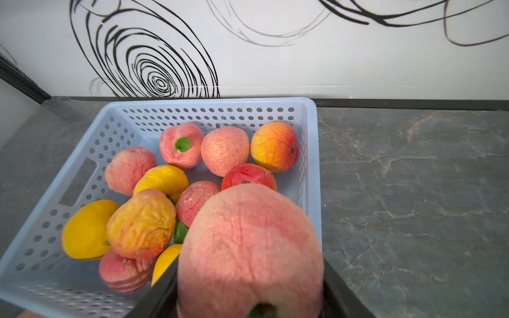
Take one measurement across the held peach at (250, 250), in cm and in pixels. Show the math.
Actual span ≈ 5.7 cm
Endpoints: (181, 250), (321, 250)
Span in the image = 321 - 181 = 140 px
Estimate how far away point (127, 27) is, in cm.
33.7
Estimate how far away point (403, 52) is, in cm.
27.1
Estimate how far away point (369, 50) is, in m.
0.279
